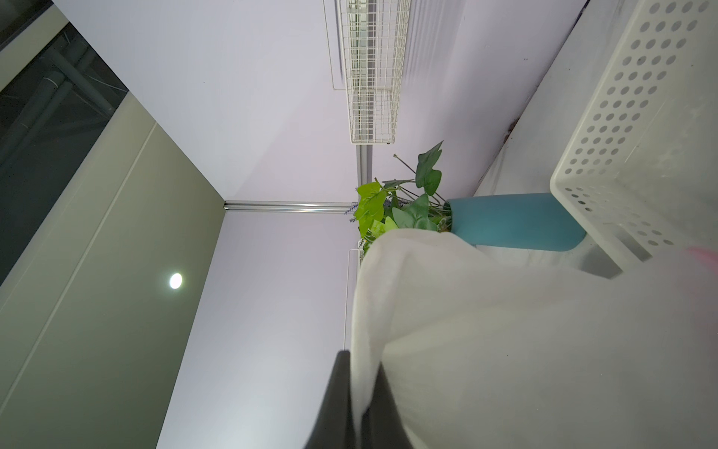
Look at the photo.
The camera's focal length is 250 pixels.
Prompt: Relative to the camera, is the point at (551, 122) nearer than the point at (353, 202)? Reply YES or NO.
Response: YES

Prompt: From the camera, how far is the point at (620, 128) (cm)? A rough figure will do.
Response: 33 centimeters

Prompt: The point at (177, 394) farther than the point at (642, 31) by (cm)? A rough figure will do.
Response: 47 centimeters

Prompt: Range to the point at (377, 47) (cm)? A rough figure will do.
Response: 47 centimeters

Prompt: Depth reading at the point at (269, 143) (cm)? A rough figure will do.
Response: 71 centimeters

